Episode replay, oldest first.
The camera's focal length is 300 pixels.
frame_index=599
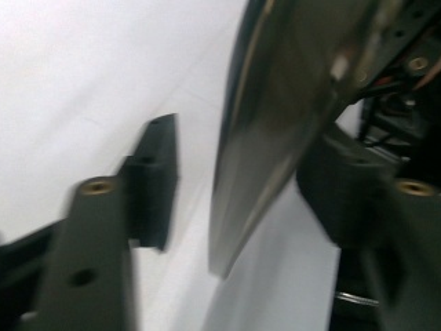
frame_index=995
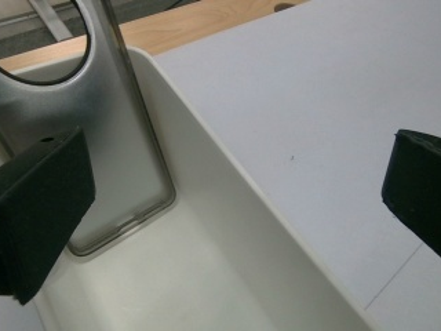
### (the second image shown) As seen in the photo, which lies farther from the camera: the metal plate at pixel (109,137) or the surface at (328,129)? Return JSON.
{"answer": "surface at (328,129)"}

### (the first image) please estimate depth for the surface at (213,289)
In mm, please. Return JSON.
{"answer_mm": 210}

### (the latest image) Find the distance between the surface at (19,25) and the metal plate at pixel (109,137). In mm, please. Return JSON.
{"answer_mm": 1530}

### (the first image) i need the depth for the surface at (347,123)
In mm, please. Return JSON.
{"answer_mm": 347}

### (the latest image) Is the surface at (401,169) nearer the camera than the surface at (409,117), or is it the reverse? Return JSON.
{"answer": "surface at (401,169)"}

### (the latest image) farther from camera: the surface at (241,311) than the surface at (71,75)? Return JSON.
{"answer": true}

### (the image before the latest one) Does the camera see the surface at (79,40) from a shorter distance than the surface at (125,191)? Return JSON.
{"answer": false}

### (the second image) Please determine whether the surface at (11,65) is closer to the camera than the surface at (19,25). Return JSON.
{"answer": true}

